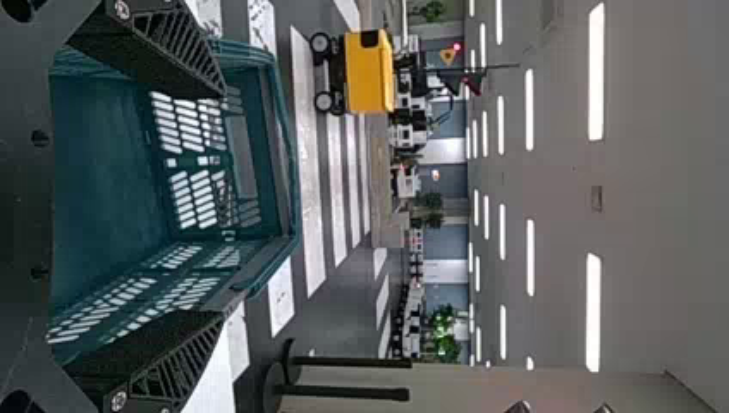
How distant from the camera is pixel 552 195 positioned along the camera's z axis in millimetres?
4945

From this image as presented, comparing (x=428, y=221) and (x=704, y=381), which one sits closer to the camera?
(x=704, y=381)

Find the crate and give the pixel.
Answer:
(284, 155)

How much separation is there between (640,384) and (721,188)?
1.391 m

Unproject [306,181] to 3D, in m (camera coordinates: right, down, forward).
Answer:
(-0.496, -0.200, 3.208)

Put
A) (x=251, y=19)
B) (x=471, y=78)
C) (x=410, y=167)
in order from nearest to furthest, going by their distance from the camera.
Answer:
(x=251, y=19)
(x=471, y=78)
(x=410, y=167)

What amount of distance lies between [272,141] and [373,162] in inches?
255.10

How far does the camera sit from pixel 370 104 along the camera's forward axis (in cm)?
353.2

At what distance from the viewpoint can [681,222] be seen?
8.047 ft

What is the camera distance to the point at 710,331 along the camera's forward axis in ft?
7.303

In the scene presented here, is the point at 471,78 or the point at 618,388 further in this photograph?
the point at 471,78

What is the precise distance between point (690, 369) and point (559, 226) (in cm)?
248.3

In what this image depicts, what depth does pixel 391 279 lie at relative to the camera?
30.574ft

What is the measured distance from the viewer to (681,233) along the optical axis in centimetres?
245.5

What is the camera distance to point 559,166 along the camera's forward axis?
4.679 m

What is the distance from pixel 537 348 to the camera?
578.7cm

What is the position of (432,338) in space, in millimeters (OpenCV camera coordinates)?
(1881, 3711, 10348)

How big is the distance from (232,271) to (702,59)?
3.044 meters
